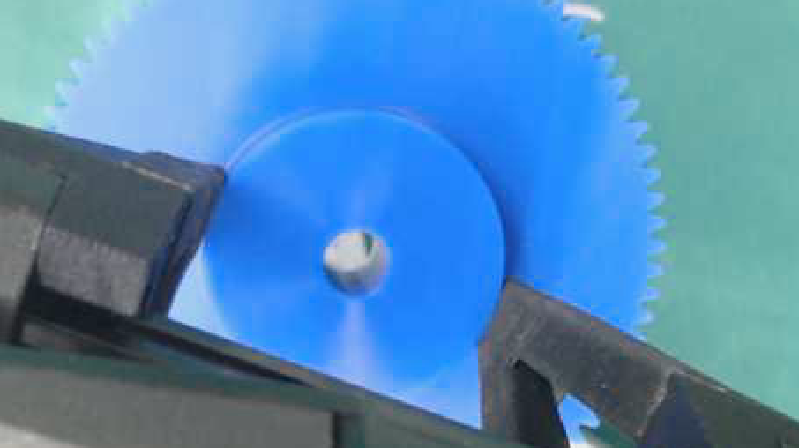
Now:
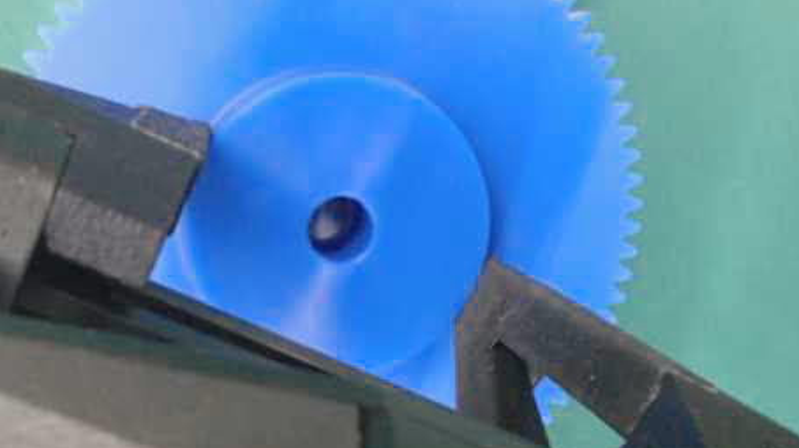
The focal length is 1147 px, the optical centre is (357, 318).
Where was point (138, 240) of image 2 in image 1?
moved
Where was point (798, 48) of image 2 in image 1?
out of view
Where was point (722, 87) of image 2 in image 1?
out of view
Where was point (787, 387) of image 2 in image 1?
out of view
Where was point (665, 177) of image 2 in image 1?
[686, 84]
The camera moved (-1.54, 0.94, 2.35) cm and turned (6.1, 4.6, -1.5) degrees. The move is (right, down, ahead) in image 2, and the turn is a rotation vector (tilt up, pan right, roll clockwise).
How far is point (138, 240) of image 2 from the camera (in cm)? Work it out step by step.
In image 1: it moved, so can't triangulate
Depth ≈ 12.8 cm
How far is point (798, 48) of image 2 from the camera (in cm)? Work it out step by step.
In image 1: out of view, so can't triangulate
Depth ≈ 30.1 cm
